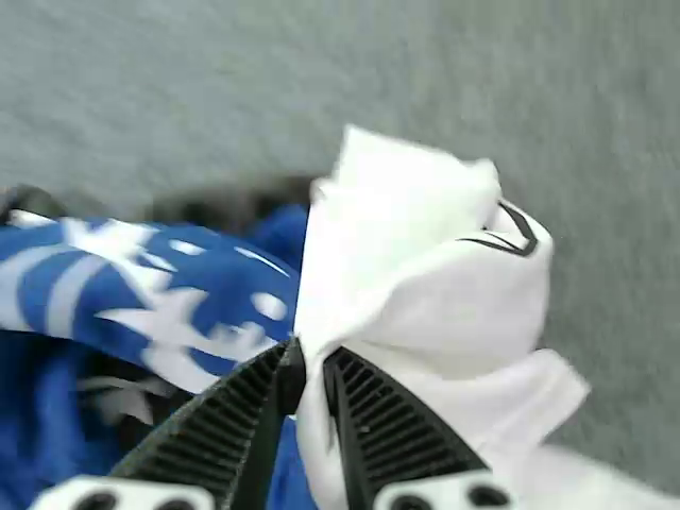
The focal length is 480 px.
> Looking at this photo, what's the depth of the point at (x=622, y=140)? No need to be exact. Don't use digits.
twenty-six centimetres
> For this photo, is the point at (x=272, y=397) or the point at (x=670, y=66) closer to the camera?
the point at (x=272, y=397)
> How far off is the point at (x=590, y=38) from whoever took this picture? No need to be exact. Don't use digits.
twenty-six centimetres
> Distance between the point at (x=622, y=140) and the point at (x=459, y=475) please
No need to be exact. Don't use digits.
twenty-five centimetres
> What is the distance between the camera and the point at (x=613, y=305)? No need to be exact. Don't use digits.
twenty-six centimetres
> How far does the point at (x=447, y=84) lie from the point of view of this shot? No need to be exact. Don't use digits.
twenty-six centimetres
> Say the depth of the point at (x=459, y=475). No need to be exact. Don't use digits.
eight centimetres
